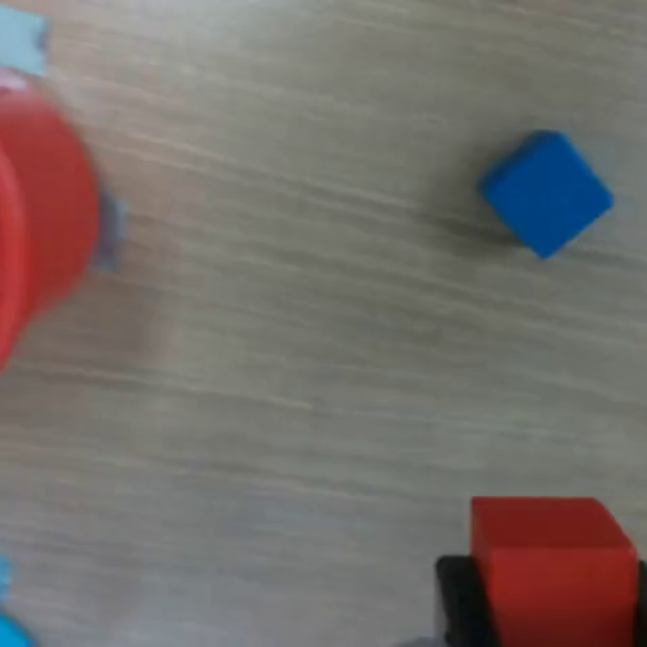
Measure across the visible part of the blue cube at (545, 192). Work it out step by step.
Actual size ≈ 2.6 cm
Endpoints: (506, 224), (584, 161)
Size in pixels = √((584 − 506)² + (224 − 161)²) = 100 px
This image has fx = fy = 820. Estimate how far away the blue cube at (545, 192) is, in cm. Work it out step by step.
Distance = focal length × actual size / size in pixels = 820 × 2.6 / 100 = 21.3 cm
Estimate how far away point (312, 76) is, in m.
0.242
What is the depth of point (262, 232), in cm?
25.4
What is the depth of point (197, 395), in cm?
26.9
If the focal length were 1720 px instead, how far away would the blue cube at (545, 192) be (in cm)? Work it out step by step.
Distance = focal length × actual size / size in pixels = 1720 × 2.6 / 100 = 44.7 cm
